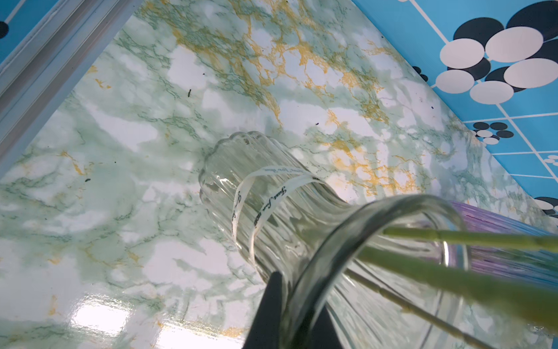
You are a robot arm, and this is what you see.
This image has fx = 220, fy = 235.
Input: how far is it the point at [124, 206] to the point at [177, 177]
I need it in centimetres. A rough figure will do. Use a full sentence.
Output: The actual distance between the point at [124, 206] and the point at [177, 177] is close to 6cm.
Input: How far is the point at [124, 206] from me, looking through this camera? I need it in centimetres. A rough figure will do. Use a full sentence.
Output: The point at [124, 206] has a depth from the camera of 24cm.
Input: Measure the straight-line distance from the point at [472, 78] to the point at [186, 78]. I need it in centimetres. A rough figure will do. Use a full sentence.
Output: distance from the point at [472, 78] to the point at [186, 78] is roughly 44cm
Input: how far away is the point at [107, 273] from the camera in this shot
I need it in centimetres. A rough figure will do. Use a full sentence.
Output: The range from the camera to the point at [107, 273] is 24cm.
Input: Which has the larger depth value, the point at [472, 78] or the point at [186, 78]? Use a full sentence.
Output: Of the two, the point at [472, 78] and the point at [186, 78], the farther is the point at [472, 78].
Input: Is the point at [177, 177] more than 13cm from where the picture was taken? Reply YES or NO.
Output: YES.
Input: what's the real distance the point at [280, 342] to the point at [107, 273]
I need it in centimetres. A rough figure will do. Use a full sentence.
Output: The segment joining the point at [280, 342] and the point at [107, 273] has a length of 25cm.
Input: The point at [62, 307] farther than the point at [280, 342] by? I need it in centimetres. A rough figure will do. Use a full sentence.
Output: How much farther the point at [62, 307] is than the point at [280, 342] from the camera: 16cm.
